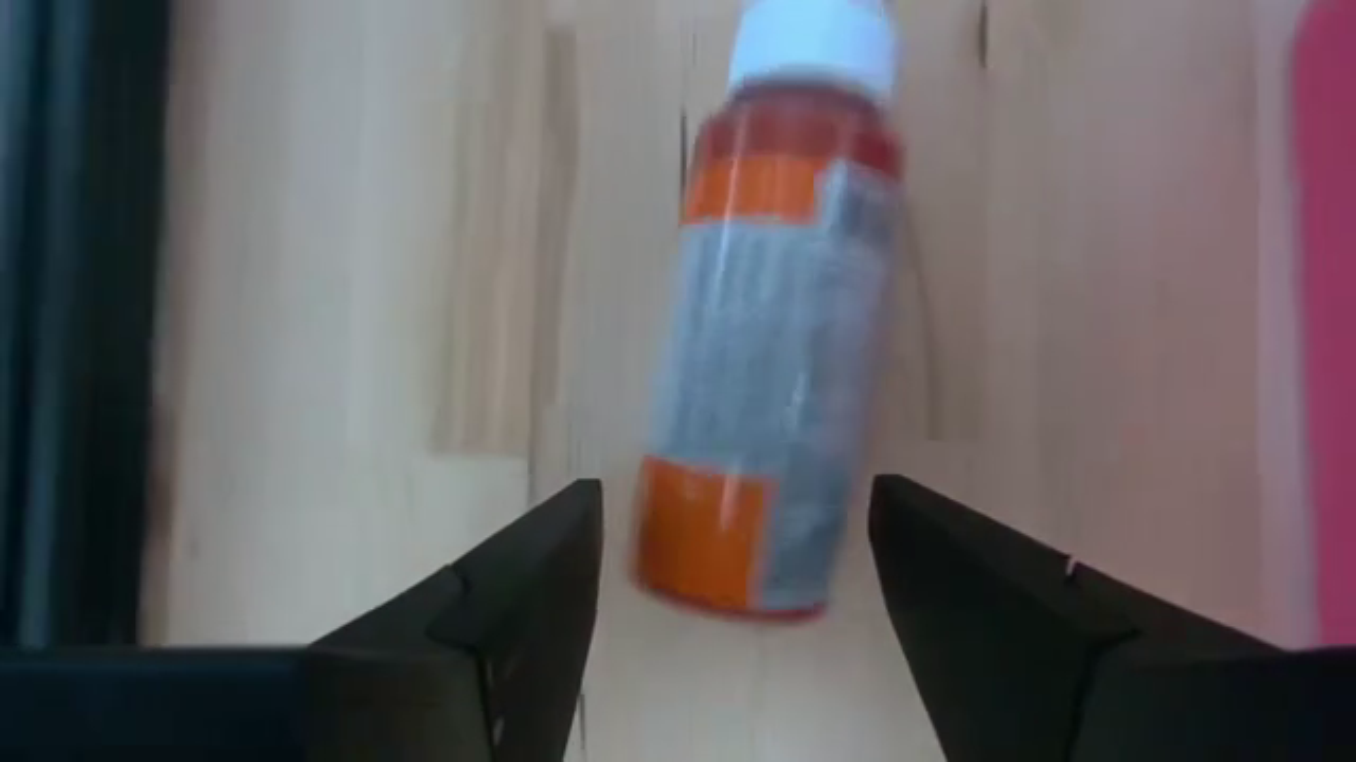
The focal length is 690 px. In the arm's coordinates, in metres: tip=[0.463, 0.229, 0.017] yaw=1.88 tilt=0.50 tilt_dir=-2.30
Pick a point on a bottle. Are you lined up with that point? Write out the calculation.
Bottle: at (751, 464)
Spot straight below the gripper: (745, 507)
Gap right in the image ≈ 0.003 m
Gap up in the image ≈ 0.007 m
Image right, in the arm's axes = (cos(yaw), sin(yaw)) = (cos(1.88), sin(1.88)) = (-0.304, 0.953)
Image up, in the arm's axes = (-sin(yaw), cos(yaw)) = (-0.953, -0.304)
Move = gap right × image right + gap up × image up = 0.003 × (-0.304, 0.953) + 0.007 × (-0.953, -0.304) = (-0.008, 0.001) m
Target = tip + move = (0.463, 0.229) + (-0.008, 0.001) = (0.455, 0.230) m
Length of the move = √((-0.008)² + 0.001²) = 0.008 m
Lined up (within 0.02 m)? 0.008 < 0.02, so yes
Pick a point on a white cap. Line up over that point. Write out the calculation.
White cap: at (827, 41)
Spot straight below the gripper: (745, 507)
Gap right in the image ≈ 0.015 m
Gap up in the image ≈ 0.069 m
Image right, in the arm's axes = (cos(yaw), sin(yaw)) = (cos(1.88), sin(1.88)) = (-0.304, 0.953)
Image up, in the arm's axes = (-sin(yaw), cos(yaw)) = (-0.953, -0.304)
Move = gap right × image right + gap up × image up = 0.015 × (-0.304, 0.953) + 0.069 × (-0.953, -0.304) = (-0.070, -0.007) m
Target = tip + move = (0.463, 0.229) + (-0.070, -0.007) = (0.393, 0.222) m
Length of the move = √((-0.070)² + (-0.007)²) = 0.070 m
Already lined up (within 0.02 m)? 0.070 ≥ 0.02, so no
